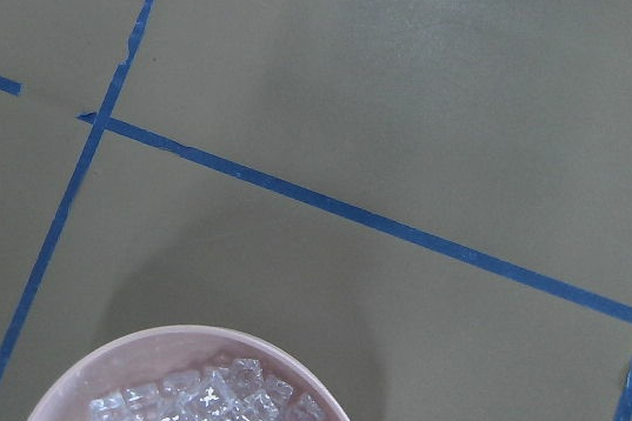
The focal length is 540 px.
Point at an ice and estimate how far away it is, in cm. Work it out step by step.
Location: (246, 372)
Edges: (245, 359), (245, 396)
Size in the image = 396 − 359 = 37 px
True size ≈ 2.3 cm
Distance = focal length × true size / size in the image = 540 × 2.3 / 37 = 33.6 cm
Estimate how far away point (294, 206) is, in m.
0.388
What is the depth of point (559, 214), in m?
0.369
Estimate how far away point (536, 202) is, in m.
0.371
